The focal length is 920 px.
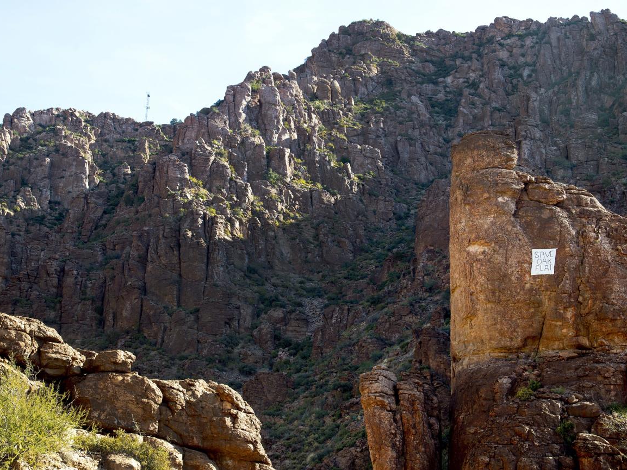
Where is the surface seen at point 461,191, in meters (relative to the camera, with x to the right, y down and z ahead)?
(5.77, -1.69, 35.77)

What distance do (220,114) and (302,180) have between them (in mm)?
9262

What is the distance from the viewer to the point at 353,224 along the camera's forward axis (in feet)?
252

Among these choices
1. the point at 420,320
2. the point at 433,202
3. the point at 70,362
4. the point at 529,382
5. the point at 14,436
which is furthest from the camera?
the point at 433,202

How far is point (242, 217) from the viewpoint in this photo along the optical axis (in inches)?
2791

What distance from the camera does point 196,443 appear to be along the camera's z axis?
26205 mm

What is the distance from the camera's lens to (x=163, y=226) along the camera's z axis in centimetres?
6715

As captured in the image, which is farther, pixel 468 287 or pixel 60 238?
pixel 60 238

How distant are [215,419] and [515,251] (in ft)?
44.7

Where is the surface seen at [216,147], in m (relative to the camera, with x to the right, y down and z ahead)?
(-8.01, -7.24, 75.99)

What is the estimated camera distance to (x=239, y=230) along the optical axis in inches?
2761

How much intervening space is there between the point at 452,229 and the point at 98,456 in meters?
17.8

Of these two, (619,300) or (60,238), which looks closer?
(619,300)

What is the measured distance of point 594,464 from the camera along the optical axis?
90.9 ft

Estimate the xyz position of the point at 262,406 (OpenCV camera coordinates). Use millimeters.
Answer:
(-2914, 9899, 52944)

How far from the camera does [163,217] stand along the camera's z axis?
68.2 metres

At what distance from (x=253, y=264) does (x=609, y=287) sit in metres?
39.5

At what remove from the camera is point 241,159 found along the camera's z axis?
7632 centimetres

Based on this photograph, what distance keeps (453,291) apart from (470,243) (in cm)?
202

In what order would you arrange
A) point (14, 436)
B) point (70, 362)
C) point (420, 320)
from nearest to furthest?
point (14, 436), point (70, 362), point (420, 320)

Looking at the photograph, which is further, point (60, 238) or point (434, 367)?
point (60, 238)

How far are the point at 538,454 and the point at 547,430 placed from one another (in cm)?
107

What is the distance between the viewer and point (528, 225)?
34701 mm
